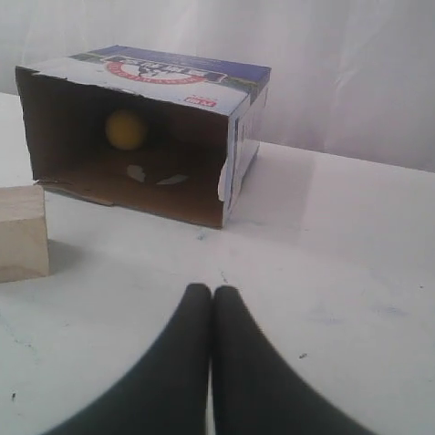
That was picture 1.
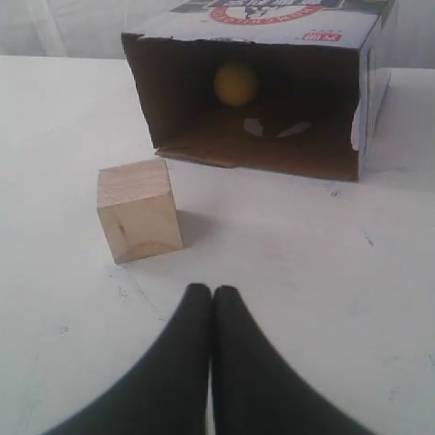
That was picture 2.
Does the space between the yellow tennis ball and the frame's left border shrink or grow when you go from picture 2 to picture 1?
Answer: shrink
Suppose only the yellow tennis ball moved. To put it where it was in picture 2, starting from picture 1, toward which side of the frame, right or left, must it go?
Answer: right
